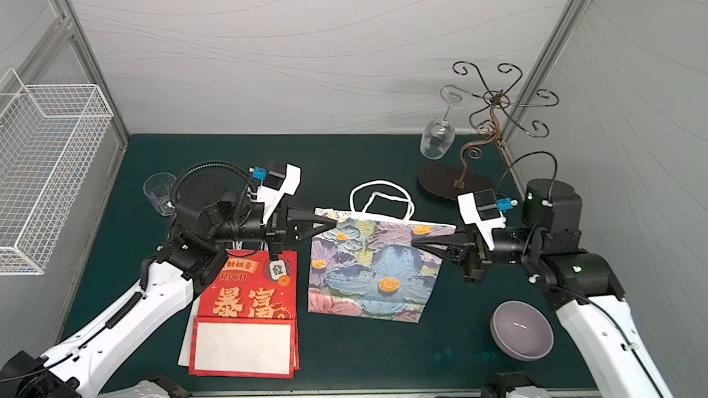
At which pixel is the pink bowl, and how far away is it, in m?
(519, 330), 0.846 m
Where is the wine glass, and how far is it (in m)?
(437, 137), 0.966 m
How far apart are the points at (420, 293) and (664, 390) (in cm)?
32.2
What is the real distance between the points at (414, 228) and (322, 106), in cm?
64.6
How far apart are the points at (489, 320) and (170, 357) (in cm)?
66.3
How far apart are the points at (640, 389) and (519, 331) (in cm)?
44.8
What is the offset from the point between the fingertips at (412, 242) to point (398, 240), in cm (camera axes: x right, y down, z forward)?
-2.2, -0.4, -0.2
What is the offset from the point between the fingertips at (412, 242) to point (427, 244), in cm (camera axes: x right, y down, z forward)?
1.9, 0.1, -1.2
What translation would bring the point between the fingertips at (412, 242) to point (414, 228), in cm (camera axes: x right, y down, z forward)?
-0.5, -2.6, -3.0
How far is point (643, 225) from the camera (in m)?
0.78
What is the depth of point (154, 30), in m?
0.99
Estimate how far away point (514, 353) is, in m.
0.78
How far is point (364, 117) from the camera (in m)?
1.20
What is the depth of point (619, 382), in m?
0.43
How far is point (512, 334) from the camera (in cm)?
83.2
